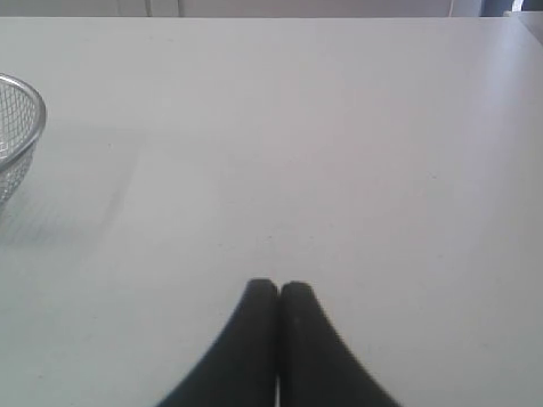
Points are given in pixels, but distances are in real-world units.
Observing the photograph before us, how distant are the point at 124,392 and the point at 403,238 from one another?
0.192 metres

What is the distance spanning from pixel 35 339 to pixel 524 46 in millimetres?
543

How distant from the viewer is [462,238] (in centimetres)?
36.7

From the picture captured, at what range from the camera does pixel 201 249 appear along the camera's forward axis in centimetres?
36.9

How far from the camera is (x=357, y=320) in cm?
31.8

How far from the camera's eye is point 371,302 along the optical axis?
32.8 centimetres

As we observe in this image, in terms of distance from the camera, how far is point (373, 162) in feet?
1.437

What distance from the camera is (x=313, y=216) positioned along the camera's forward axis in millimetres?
391

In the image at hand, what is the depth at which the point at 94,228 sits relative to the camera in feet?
1.277

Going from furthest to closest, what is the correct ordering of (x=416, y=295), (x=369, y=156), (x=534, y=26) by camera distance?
1. (x=534, y=26)
2. (x=369, y=156)
3. (x=416, y=295)

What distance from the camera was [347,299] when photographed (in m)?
0.331

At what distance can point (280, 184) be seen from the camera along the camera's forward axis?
0.422 m

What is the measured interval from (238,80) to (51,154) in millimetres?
195

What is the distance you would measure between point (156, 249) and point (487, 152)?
266mm

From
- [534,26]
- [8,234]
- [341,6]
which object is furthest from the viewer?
[341,6]

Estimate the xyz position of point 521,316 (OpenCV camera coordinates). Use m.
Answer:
(0.139, 0.062, 0.316)

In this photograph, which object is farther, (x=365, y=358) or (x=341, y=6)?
(x=341, y=6)

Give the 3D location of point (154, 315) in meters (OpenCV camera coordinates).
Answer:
(-0.067, 0.064, 0.328)

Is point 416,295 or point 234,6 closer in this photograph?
point 416,295

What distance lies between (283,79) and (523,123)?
0.226 metres

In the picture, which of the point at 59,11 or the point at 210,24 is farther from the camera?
the point at 59,11

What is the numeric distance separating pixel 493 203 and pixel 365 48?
0.278m

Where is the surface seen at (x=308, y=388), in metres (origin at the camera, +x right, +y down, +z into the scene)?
(0.005, 0.025, 0.077)
